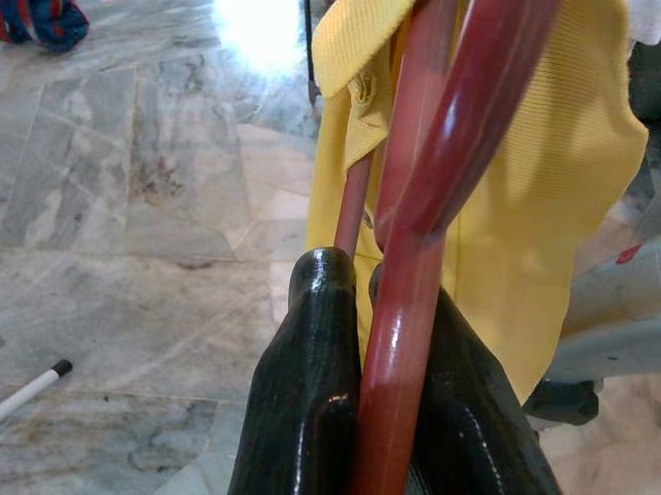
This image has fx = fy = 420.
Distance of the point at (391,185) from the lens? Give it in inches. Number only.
2.9
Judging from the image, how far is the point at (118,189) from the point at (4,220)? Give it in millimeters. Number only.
276
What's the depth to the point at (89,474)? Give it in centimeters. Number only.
70.9
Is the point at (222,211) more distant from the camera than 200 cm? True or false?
false
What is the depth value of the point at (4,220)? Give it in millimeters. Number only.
1043
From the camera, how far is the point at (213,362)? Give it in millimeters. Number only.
818
